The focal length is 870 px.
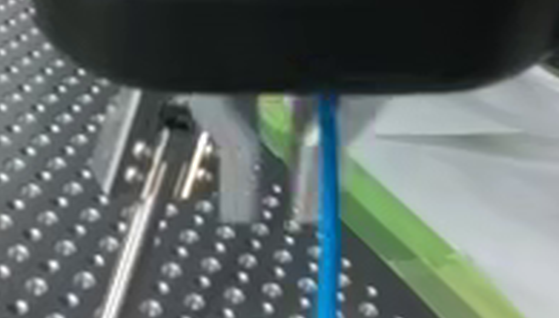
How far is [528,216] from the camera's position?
0.53m

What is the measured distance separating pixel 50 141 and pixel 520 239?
26.2 cm

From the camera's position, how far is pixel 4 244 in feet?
1.10

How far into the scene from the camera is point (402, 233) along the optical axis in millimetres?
454

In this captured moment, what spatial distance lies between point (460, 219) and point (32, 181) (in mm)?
237

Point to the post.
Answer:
(116, 296)

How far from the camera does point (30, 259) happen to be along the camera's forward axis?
333 millimetres

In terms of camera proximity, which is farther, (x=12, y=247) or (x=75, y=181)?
(x=75, y=181)

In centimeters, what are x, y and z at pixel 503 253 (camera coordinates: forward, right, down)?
(47.3, 11.8, 5.0)

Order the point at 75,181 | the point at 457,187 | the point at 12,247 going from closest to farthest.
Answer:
the point at 12,247 < the point at 75,181 < the point at 457,187

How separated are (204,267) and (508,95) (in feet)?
1.40

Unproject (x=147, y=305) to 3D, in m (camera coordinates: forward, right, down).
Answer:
(0.337, -0.051, 0.057)

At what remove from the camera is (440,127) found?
0.60 meters

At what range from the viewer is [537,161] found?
24.21 inches

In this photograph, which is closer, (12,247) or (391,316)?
(12,247)

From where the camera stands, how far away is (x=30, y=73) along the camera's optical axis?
466 millimetres

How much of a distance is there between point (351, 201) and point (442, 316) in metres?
0.09

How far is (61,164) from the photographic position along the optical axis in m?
0.40
